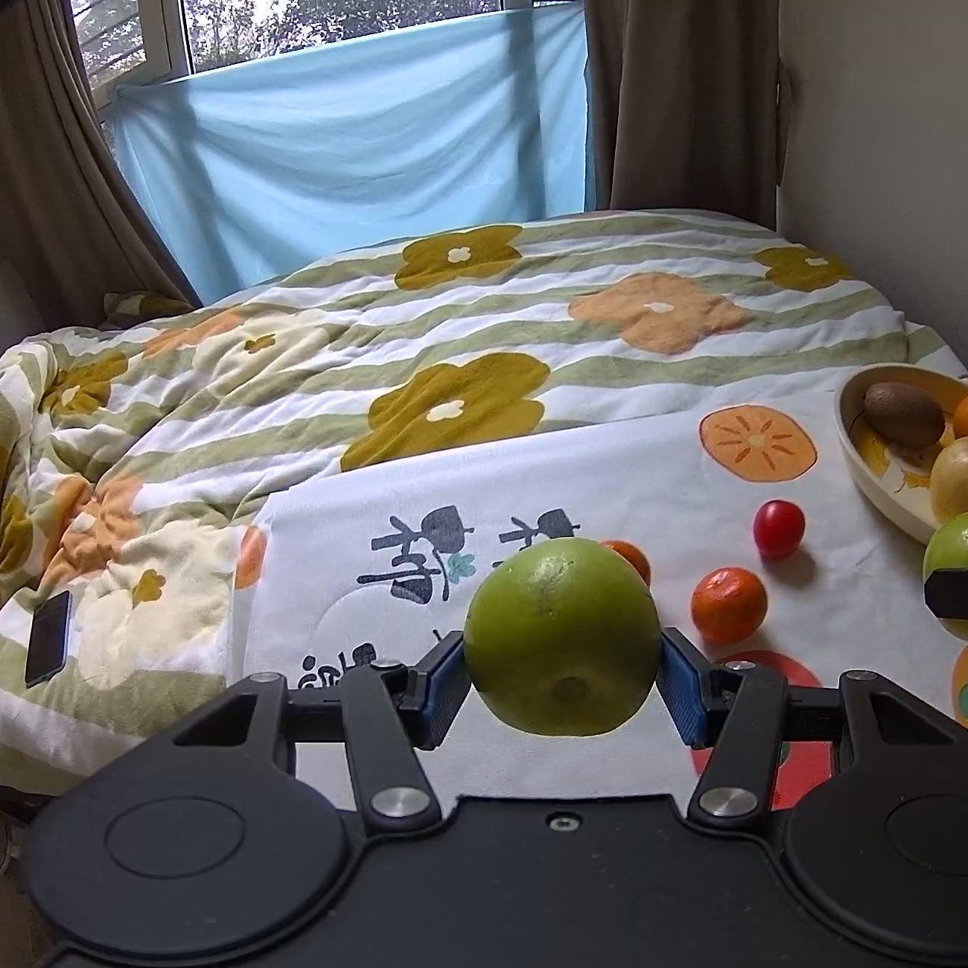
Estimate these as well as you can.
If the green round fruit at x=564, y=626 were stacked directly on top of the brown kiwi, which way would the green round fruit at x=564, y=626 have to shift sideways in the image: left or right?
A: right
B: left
A
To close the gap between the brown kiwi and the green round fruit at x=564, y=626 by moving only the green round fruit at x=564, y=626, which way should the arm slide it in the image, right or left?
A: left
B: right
B
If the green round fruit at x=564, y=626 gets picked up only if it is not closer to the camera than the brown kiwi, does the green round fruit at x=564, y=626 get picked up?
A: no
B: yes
A
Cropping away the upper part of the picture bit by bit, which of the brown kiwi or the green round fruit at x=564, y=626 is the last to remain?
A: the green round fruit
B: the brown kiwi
A
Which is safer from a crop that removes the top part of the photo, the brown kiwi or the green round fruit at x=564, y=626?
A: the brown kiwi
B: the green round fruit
B
